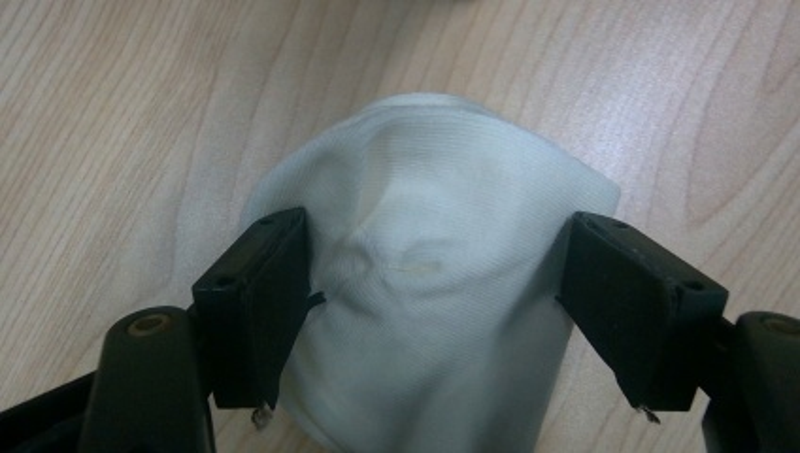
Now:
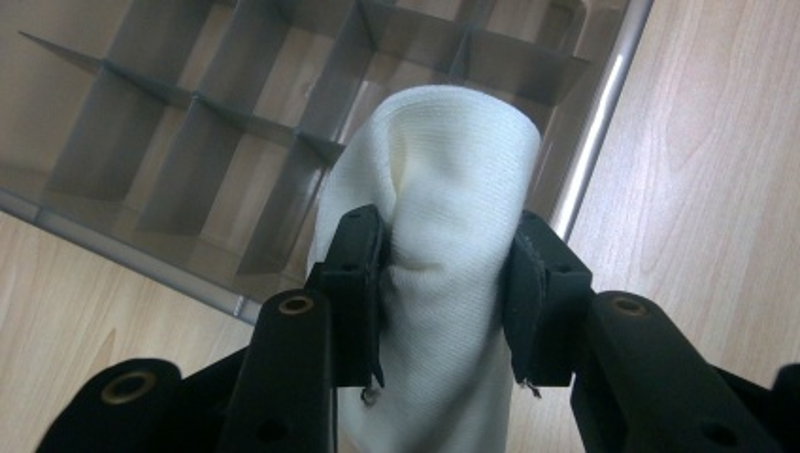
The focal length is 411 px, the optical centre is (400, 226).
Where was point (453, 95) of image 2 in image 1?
moved
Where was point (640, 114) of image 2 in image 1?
out of view
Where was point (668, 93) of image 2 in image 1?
out of view
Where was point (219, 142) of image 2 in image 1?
out of view
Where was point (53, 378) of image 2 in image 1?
out of view
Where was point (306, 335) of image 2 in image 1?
on the gripper
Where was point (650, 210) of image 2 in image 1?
out of view
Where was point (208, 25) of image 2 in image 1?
out of view
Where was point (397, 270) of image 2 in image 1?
moved
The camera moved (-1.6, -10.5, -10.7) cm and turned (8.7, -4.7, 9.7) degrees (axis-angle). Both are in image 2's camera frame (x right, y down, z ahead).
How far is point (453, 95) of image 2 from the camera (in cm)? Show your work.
Match in image 1: it moved, so can't triangulate
Depth by eye ≈ 9.3 cm
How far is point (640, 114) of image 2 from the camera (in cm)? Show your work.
Match in image 1: out of view, so can't triangulate
Depth by eye ≈ 23.4 cm
